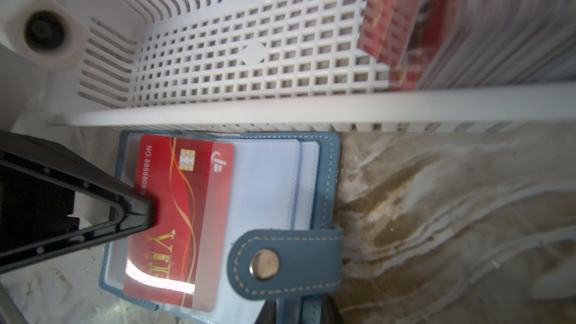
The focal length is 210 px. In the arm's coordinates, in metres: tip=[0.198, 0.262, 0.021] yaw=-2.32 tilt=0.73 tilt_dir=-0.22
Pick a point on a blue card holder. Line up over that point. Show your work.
Blue card holder: at (308, 250)
Spot straight below the gripper: (297, 308)
Gap right in the picture ≈ 0.012 m
Gap up in the picture ≈ 0.026 m
Picture right, in the arm's axes = (cos(yaw), sin(yaw)) = (cos(-2.32), sin(-2.32)) = (-0.681, -0.732)
Picture up, in the arm's axes = (-sin(yaw), cos(yaw)) = (0.732, -0.681)
Move = gap right × picture right + gap up × picture up = 0.012 × (-0.681, -0.732) + 0.026 × (0.732, -0.681) = (0.011, -0.026) m
New position = tip + move = (0.198, 0.262) + (0.011, -0.026) = (0.209, 0.236) m
Length of the move = √(0.011² + (-0.026)²) = 0.028 m
Lined up to begin with (within 0.02 m)? 0.028 ≥ 0.02, so no
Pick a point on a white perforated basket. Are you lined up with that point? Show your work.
White perforated basket: at (203, 65)
Spot straight below the gripper: (297, 308)
Gap right in the picture ≈ -0.067 m
Gap up in the picture ≈ 0.130 m
Picture right, in the arm's axes = (cos(yaw), sin(yaw)) = (cos(-2.32), sin(-2.32)) = (-0.681, -0.732)
Picture up, in the arm's axes = (-sin(yaw), cos(yaw)) = (0.732, -0.681)
Move = gap right × picture right + gap up × picture up = -0.067 × (-0.681, -0.732) + 0.130 × (0.732, -0.681) = (0.141, -0.039) m
New position = tip + move = (0.198, 0.262) + (0.141, -0.039) = (0.339, 0.223) m
Length of the move = √(0.141² + (-0.039)²) = 0.146 m
Lined up (within 0.02 m)? 0.146 ≥ 0.02, so no
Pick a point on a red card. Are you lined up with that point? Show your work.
Red card: at (184, 169)
Spot straight below the gripper: (297, 308)
Gap right in the picture ≈ -0.065 m
Gap up in the picture ≈ 0.064 m
Picture right, in the arm's axes = (cos(yaw), sin(yaw)) = (cos(-2.32), sin(-2.32)) = (-0.681, -0.732)
Picture up, in the arm's axes = (-sin(yaw), cos(yaw)) = (0.732, -0.681)
Move = gap right × picture right + gap up × picture up = -0.065 × (-0.681, -0.732) + 0.064 × (0.732, -0.681) = (0.091, 0.004) m
New position = tip + move = (0.198, 0.262) + (0.091, 0.004) = (0.289, 0.266) m
Length of the move = √(0.091² + 0.004²) = 0.091 m
Lined up (within 0.02 m)? 0.091 ≥ 0.02, so no
